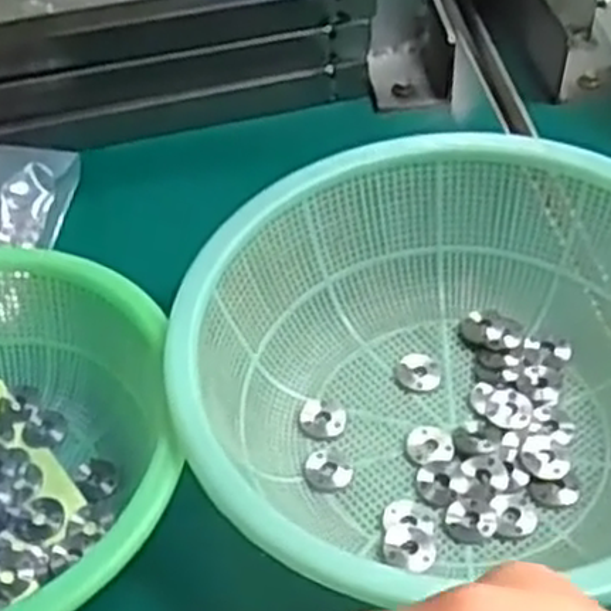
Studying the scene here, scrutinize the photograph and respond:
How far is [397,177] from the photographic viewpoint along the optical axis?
1.272ft

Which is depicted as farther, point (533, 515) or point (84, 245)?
point (84, 245)

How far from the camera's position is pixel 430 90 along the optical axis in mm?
517

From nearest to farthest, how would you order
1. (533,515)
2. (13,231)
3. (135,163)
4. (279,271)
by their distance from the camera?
(533,515) < (279,271) < (13,231) < (135,163)

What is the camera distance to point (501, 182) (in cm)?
38.9

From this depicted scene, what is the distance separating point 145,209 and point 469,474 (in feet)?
0.696

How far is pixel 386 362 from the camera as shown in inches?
15.48

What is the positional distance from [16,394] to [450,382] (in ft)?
0.558

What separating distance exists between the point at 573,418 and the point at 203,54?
0.256 m

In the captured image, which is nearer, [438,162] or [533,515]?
[533,515]

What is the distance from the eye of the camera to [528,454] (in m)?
0.357

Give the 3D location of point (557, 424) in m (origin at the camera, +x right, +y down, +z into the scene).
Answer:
(0.091, 0.043, 0.366)

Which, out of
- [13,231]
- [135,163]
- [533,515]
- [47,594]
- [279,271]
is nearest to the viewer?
[47,594]

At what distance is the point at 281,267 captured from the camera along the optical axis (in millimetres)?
381

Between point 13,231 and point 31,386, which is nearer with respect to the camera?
point 31,386

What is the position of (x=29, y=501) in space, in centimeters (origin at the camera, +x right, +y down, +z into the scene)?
(-10.0, 7.1, 35.4)

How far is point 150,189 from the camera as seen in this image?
485mm

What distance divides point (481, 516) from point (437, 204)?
4.87 inches

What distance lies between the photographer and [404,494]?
0.351 meters

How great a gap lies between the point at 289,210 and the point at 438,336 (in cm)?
8.0

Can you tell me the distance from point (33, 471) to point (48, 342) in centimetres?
5.6

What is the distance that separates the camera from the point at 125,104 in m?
0.501

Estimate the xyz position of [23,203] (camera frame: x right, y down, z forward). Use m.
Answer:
(-0.129, -0.047, 0.451)
